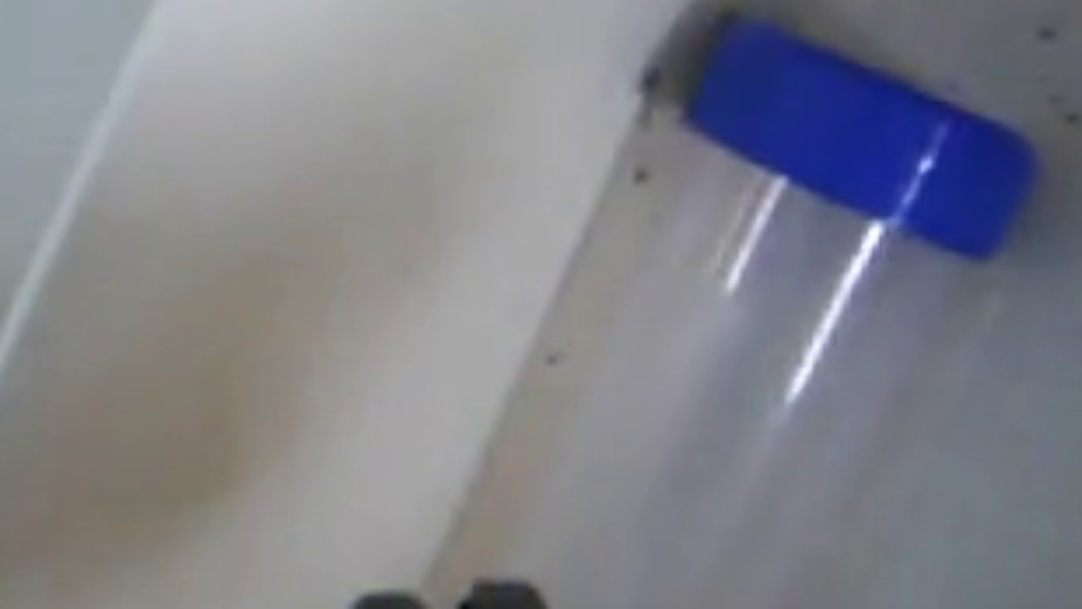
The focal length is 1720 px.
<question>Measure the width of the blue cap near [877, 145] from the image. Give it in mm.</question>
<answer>13</answer>
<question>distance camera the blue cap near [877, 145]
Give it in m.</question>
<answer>0.168</answer>
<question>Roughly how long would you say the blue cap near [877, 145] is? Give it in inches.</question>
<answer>1.3</answer>
